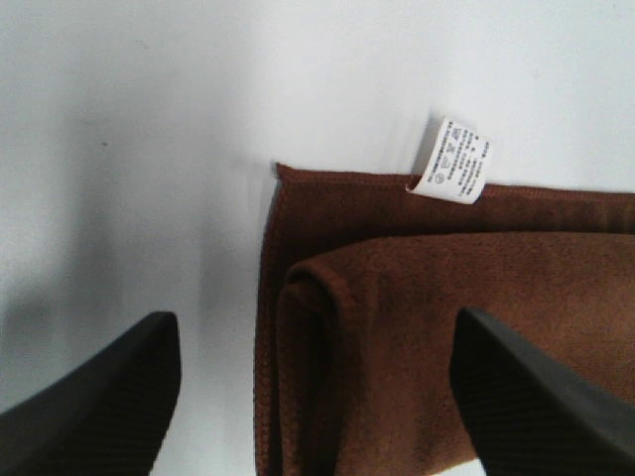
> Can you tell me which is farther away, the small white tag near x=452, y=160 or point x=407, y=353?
small white tag near x=452, y=160
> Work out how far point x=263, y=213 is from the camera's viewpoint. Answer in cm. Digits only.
16.1
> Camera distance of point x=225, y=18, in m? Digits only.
0.155
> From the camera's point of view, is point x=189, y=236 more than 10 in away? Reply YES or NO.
NO
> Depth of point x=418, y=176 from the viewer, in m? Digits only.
0.185
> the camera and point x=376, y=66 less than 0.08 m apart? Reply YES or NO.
NO
